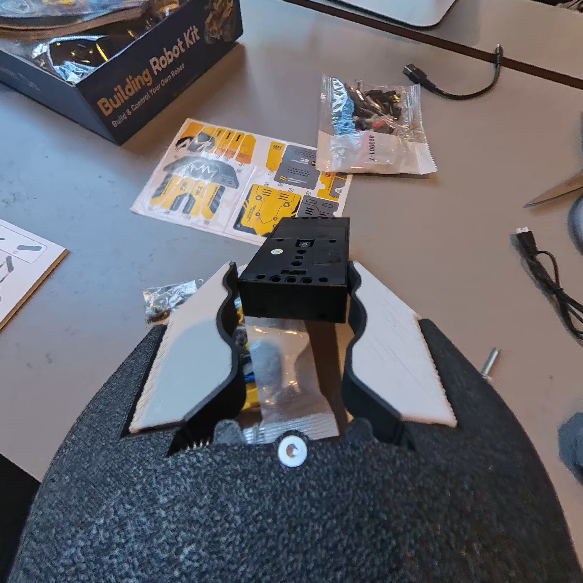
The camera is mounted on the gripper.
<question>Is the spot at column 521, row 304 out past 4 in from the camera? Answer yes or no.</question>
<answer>yes</answer>
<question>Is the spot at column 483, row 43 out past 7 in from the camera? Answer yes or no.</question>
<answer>yes</answer>
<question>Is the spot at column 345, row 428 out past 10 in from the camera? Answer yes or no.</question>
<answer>no</answer>
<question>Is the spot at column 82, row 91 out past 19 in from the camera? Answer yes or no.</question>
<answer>no</answer>
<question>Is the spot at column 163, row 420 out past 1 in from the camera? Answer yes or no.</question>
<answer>yes</answer>
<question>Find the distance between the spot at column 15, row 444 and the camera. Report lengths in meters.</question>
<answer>roughly 0.17 m</answer>
